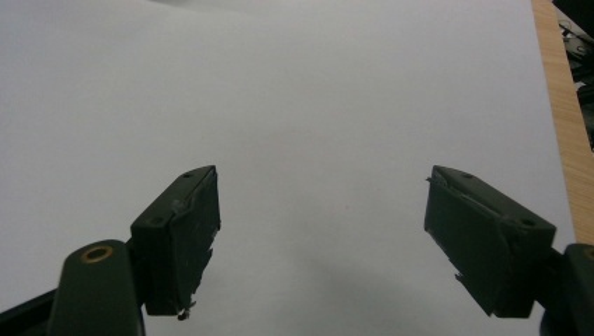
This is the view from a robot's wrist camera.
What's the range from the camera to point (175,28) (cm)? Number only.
24.0
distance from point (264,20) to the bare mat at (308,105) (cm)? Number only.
10.6
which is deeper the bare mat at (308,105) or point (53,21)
point (53,21)
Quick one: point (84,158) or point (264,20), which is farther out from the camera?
point (264,20)
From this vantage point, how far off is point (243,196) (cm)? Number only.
15.8
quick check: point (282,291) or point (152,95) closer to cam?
point (282,291)
